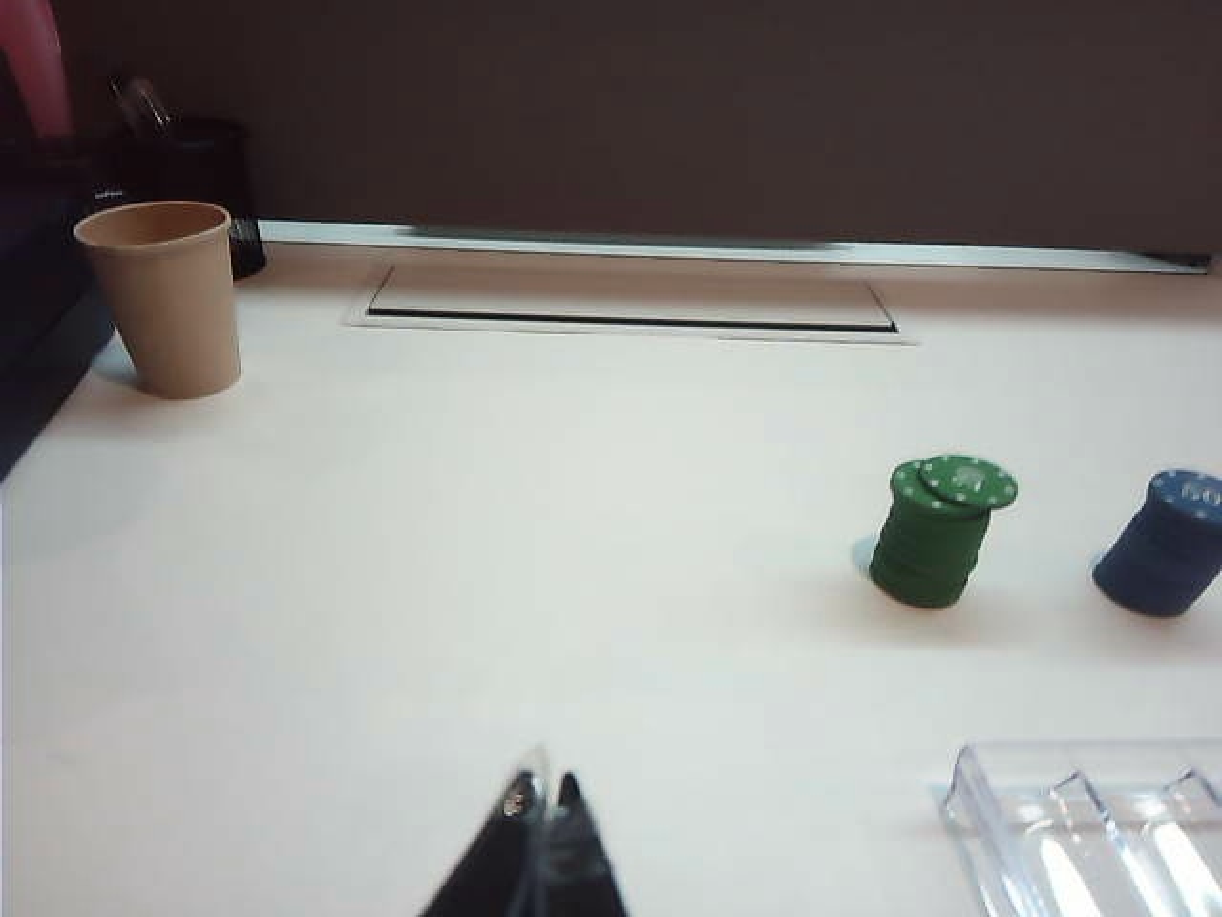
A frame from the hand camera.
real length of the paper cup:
4 in.
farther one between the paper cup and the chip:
The paper cup.
